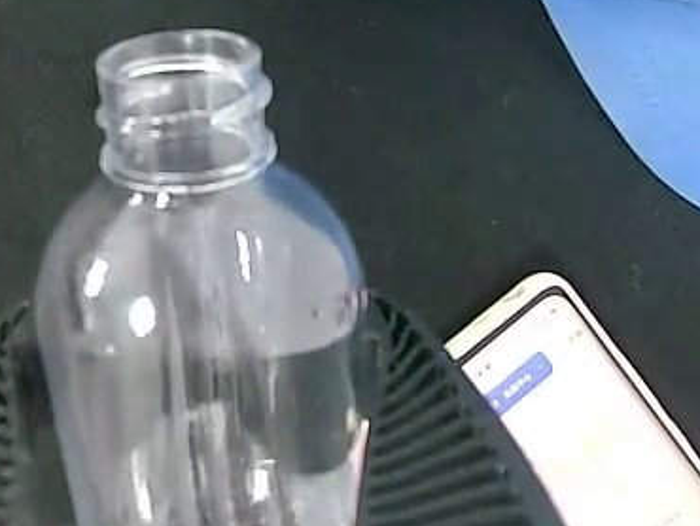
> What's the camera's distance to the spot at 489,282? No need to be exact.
around 25 cm
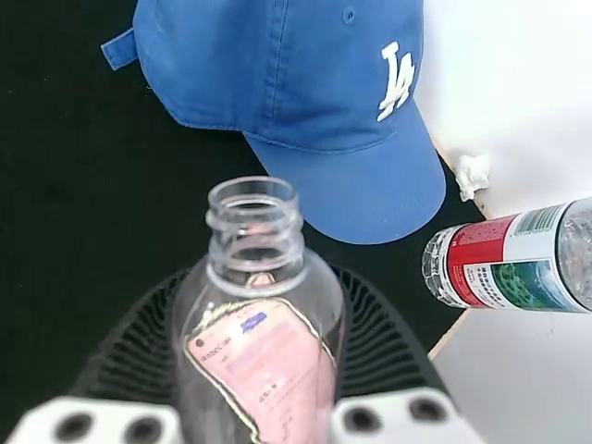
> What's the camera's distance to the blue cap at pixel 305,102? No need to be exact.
around 23 cm
